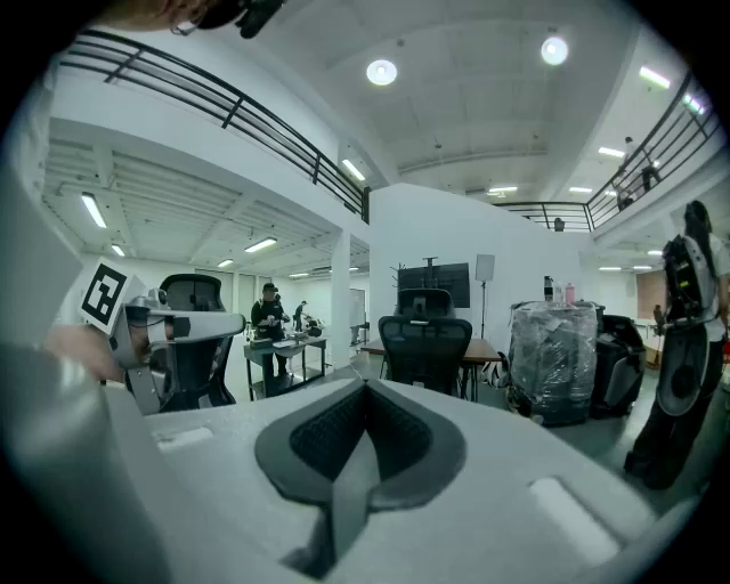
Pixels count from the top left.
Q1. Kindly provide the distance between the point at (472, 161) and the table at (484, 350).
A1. 660 cm.

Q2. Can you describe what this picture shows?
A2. A fisheye view past a gripper shows a large white indoor workspace with office chairs, tables, a plastic-wrapped stack, a few people and an upper level with railings.

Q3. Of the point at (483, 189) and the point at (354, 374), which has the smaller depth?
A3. The point at (354, 374).

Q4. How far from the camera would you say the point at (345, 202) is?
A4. 318 cm.

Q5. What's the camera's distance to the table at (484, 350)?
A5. 104 cm.

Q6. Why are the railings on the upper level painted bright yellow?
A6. They aren't yellow; they're black.

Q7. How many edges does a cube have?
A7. Twelve edges.

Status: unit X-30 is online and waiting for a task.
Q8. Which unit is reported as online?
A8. Unit X-30 is reported as online.

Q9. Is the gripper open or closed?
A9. It looks closed, or nearly so.

